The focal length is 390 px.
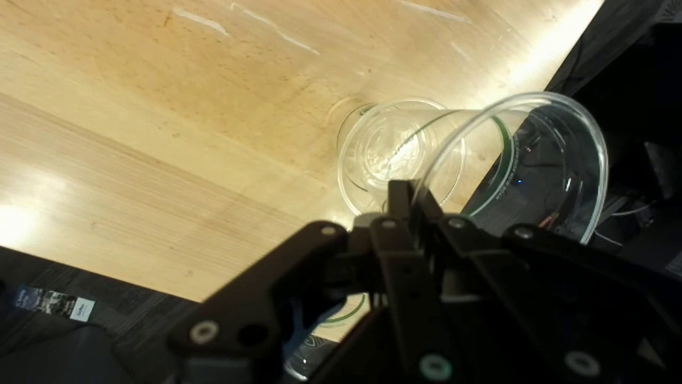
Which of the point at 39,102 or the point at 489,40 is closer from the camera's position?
the point at 39,102

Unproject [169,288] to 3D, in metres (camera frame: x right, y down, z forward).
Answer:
(-0.169, 0.097, 0.375)

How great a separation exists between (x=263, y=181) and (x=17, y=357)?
1411mm

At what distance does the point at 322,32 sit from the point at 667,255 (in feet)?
5.426

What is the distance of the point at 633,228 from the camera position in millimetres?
1683

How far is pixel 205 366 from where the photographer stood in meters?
0.076

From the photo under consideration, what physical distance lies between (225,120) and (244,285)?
259 millimetres

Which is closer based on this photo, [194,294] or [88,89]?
[88,89]

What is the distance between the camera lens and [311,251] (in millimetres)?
114

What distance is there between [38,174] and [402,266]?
0.333 meters

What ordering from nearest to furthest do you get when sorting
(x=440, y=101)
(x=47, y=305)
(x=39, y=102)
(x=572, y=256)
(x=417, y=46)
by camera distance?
1. (x=572, y=256)
2. (x=39, y=102)
3. (x=417, y=46)
4. (x=440, y=101)
5. (x=47, y=305)

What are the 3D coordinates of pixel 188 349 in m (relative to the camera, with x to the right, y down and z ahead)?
(-0.031, 0.032, 0.078)

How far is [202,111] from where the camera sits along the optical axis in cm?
32.3

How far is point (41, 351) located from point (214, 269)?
4.147 feet

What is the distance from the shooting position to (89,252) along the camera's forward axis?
13.50 inches

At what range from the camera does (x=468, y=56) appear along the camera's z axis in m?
0.365

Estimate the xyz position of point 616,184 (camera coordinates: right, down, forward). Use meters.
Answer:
(1.108, -0.014, 1.584)

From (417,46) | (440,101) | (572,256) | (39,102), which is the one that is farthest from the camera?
(440,101)

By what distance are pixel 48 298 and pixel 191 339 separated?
5.025ft

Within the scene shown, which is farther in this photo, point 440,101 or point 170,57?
point 440,101

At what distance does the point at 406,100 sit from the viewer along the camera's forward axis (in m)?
0.366

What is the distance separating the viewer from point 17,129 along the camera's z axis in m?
0.295

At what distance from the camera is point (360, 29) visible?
33.2cm
